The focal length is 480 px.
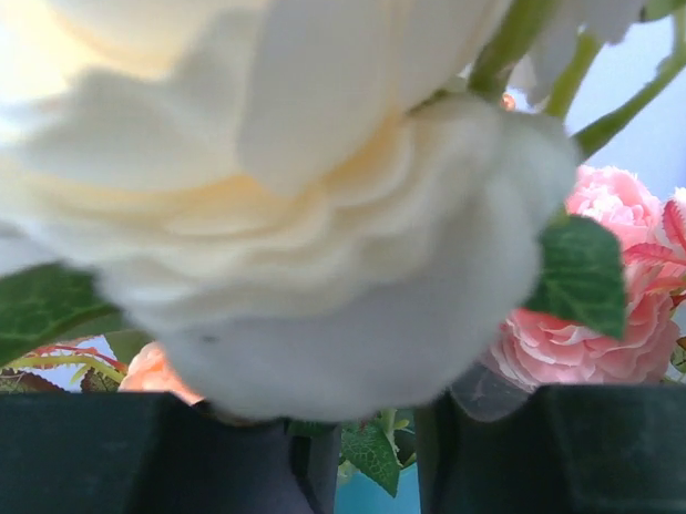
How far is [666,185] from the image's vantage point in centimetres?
71.7

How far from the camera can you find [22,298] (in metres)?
0.071

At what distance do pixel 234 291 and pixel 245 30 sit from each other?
0.027m

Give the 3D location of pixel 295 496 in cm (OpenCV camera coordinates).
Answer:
(-0.7, 3.6, 7.3)

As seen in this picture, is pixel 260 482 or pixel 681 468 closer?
pixel 681 468

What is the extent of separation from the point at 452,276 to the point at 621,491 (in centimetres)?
3.0

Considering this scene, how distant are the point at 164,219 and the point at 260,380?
2.2 centimetres

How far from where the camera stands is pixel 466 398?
7.6 cm

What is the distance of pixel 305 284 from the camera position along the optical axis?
53 mm

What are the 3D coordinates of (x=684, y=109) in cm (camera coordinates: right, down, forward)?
(50.1, -21.8, 65.5)

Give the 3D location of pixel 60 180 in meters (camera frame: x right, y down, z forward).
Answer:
(-0.031, -0.008, 0.055)

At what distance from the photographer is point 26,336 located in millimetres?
70

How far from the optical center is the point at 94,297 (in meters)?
0.071

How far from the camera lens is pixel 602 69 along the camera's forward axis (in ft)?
1.883

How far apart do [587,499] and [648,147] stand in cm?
78.8

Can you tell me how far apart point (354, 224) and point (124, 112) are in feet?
0.084

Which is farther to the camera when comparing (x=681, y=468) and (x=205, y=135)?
(x=205, y=135)

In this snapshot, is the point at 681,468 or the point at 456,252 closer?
the point at 681,468

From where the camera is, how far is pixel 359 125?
0.170 feet

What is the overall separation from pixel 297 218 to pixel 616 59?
26.63 inches

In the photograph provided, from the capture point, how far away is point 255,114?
4.9cm
